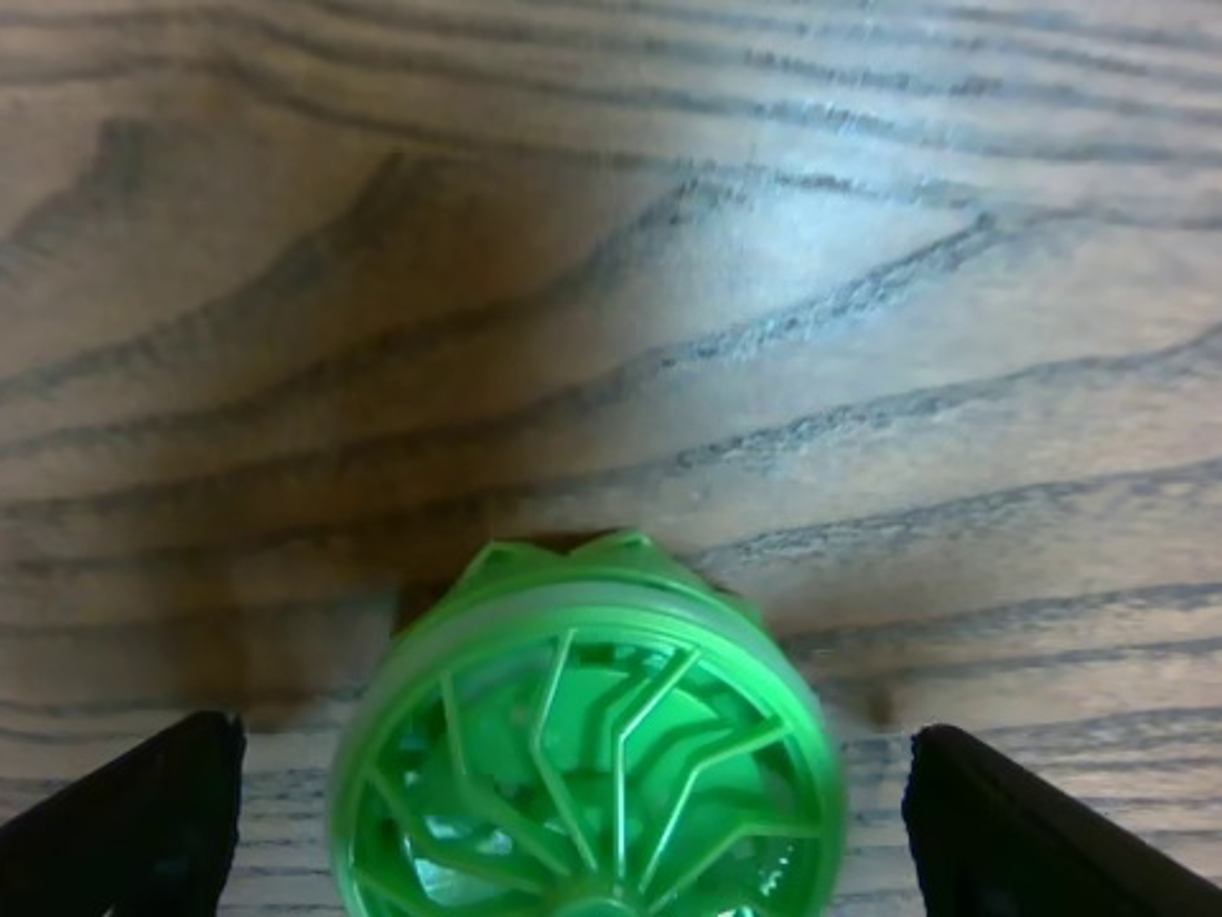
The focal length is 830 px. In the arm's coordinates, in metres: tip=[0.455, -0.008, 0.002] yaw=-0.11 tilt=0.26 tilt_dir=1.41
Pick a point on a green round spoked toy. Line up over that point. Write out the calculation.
Green round spoked toy: at (589, 750)
Going straight down, the gripper lands at: (570, 753)
Gap right in the image: about 0.002 m
Gap up in the image: about 0.009 m
Image right, in the arm's axes = (cos(yaw), sin(yaw)) = (cos(-0.11), sin(-0.11)) = (0.994, -0.110)
Image up, in the arm's axes = (-sin(yaw), cos(yaw)) = (0.110, 0.994)
Move = gap right * image right + gap up * image up = 0.002 * (0.994, -0.110) + 0.009 * (0.110, 0.994) = (0.003, 0.009) m
Target = tip + move = (0.455, -0.008) + (0.003, 0.009) = (0.458, 0.001) m
Distance to move = sqrt(0.003^2 + 0.009^2) = 0.009 m
Lined up before moving (within 0.02 m)? 0.009 < 0.02, so yes
